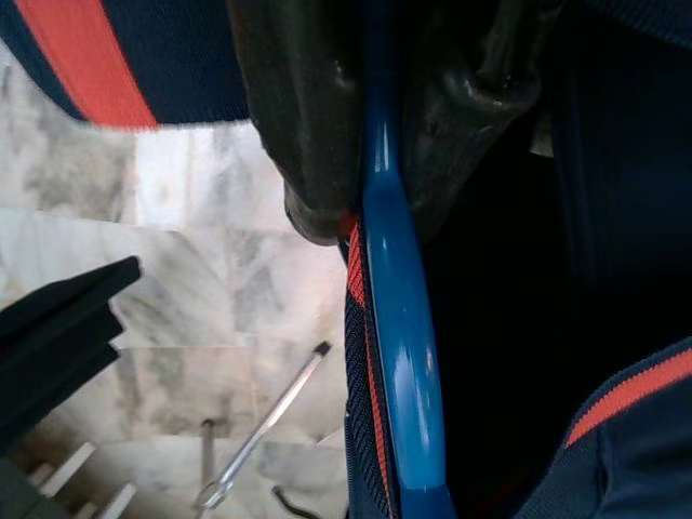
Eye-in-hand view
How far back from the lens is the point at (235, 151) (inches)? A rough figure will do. The point at (235, 151) sits about 33 inches away.
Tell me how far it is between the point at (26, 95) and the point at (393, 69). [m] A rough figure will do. Best guess: 1.09 meters.
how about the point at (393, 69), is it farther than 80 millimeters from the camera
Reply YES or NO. NO
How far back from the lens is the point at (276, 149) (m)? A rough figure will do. Roughly 0.07 meters.
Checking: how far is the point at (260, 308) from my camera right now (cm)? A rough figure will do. Around 97 centimeters.
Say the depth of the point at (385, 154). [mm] It's roughly 65 millimeters from the lens.
